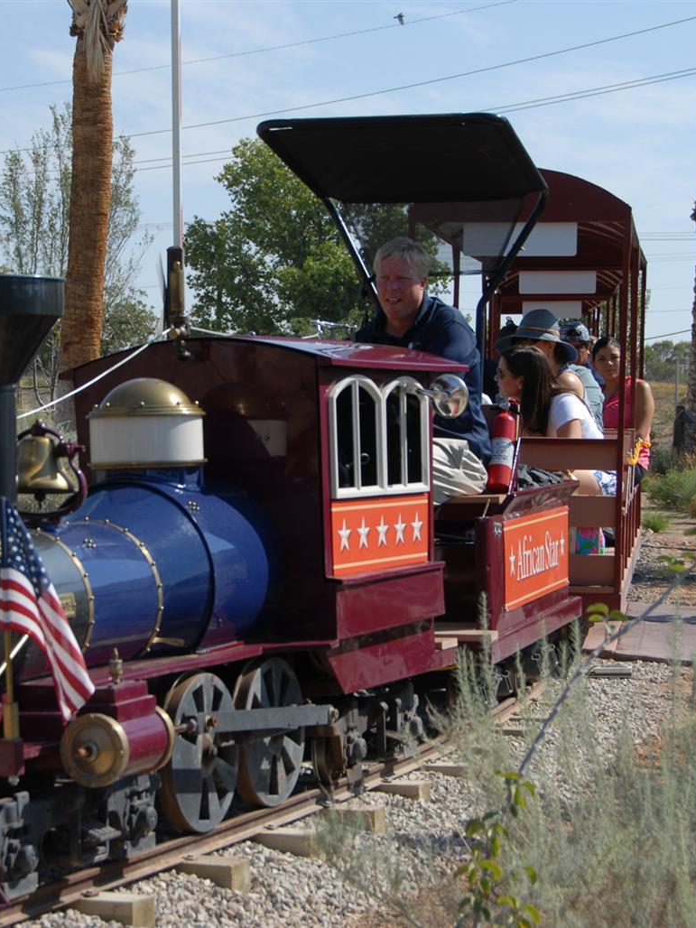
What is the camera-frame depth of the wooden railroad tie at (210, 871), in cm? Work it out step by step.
Edges: (176, 867), (250, 882)
Actual size parallel to the image plane ≈ 27.5 cm
Size in the image = √((250 − 176)² + (882 − 867)²) = 76 px
Focal length ≈ 1410 px
Depth = focal length × actual size / size in the image = 1410 × 27.5 / 76 = 510.2 cm
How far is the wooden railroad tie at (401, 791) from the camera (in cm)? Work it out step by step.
Edges: (373, 788), (430, 794)
Actual size parallel to the image plane ≈ 26.0 cm
Size in the image = √((430 − 373)² + (794 − 788)²) = 57 px
Depth = focal length × actual size / size in the image = 1410 × 26.0 / 57 = 643.2 cm
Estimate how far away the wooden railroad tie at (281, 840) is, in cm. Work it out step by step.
Edges: (250, 838), (320, 846)
Actual size parallel to the image plane ≈ 27.6 cm
Size in the image = √((320 − 250)² + (846 − 838)²) = 70 px
Depth = focal length × actual size / size in the image = 1410 × 27.6 / 70 = 555.9 cm
